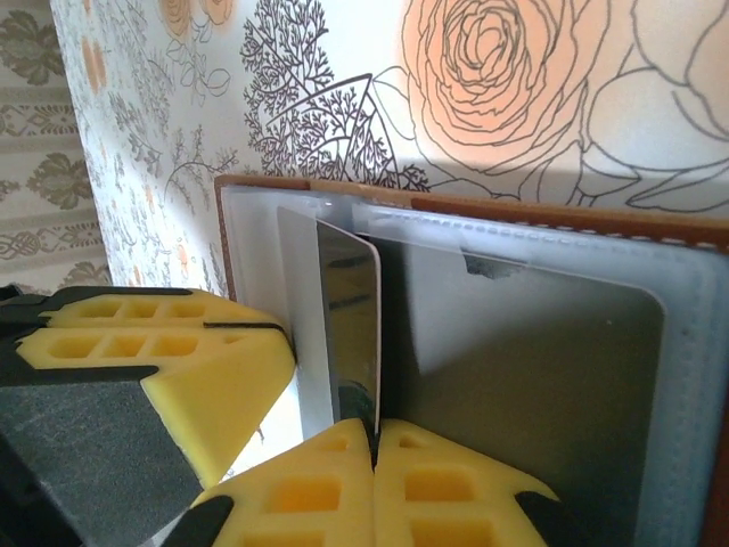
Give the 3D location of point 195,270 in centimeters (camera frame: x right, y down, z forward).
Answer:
(-8.8, -0.1, 22.8)

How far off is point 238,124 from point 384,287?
8.9 centimetres

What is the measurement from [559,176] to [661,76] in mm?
16

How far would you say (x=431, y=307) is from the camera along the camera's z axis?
0.249ft

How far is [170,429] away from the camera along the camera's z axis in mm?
103

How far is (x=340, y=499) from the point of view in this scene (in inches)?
2.51

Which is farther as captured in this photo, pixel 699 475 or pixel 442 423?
pixel 442 423

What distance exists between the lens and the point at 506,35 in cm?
6.4

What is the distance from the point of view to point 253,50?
0.406 ft

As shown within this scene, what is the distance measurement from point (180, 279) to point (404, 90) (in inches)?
8.36

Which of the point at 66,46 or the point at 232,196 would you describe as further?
the point at 66,46

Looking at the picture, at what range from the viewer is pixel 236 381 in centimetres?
11.4

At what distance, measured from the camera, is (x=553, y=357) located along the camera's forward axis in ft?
0.197

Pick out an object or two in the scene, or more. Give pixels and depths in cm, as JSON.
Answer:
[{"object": "grey card", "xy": [347, 331], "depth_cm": 9.6}, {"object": "card holder", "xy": [478, 206], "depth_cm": 7.0}]

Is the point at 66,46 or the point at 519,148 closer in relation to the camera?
the point at 519,148

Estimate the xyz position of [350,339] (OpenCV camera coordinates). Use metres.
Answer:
(-0.004, 0.014, 0.096)

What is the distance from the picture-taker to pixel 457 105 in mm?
74

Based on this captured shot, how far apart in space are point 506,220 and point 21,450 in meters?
0.110
